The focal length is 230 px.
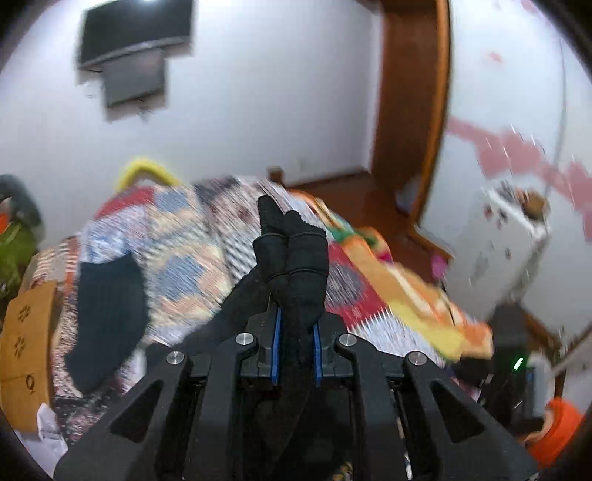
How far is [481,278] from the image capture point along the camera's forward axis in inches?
29.69

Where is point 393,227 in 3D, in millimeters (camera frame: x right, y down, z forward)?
(716, -84, 1591)

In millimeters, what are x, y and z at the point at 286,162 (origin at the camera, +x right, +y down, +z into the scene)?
(-90, -636, 1823)

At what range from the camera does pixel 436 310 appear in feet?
1.33

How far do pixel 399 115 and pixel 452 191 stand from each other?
1.09m

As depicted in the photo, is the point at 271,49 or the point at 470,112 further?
the point at 271,49

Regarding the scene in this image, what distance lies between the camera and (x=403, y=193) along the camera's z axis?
1.73 meters

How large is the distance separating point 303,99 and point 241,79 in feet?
1.81

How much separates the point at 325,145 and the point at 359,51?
1.05 m

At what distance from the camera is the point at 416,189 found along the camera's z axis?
1.59 meters

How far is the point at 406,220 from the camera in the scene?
1668 millimetres

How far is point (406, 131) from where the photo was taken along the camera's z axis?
1758 millimetres

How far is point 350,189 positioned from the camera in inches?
82.15

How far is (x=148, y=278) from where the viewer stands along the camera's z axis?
1.384 ft

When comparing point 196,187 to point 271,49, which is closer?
point 196,187

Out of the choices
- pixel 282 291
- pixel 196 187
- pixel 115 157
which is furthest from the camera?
pixel 115 157

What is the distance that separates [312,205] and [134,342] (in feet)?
1.74
